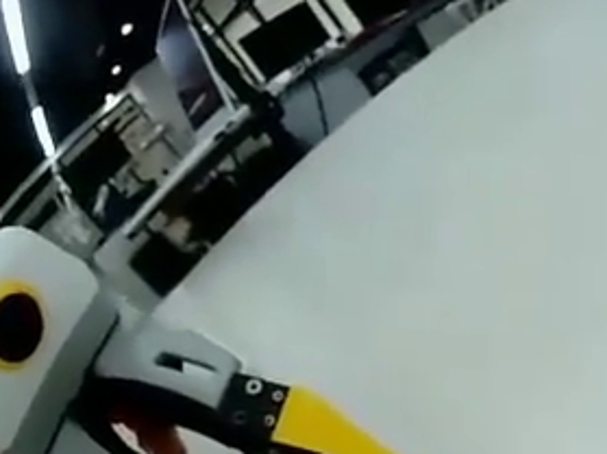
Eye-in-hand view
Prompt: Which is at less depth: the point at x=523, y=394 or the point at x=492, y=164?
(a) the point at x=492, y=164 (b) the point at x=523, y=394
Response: (b)

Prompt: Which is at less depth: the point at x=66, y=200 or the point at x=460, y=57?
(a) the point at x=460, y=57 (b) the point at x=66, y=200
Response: (a)

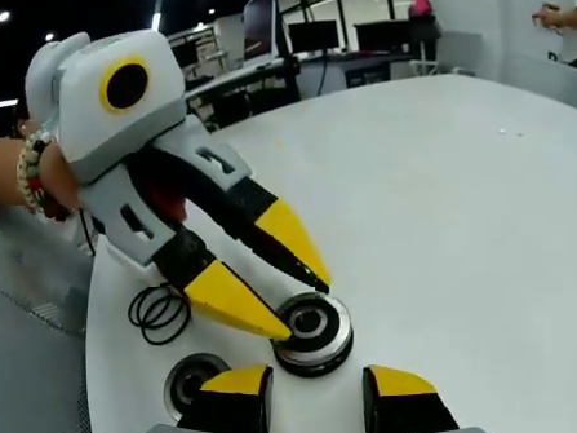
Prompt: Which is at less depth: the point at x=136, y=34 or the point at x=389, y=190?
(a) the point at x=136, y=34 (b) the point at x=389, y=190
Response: (a)

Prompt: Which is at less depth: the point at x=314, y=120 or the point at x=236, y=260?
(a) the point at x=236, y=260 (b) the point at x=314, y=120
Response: (a)

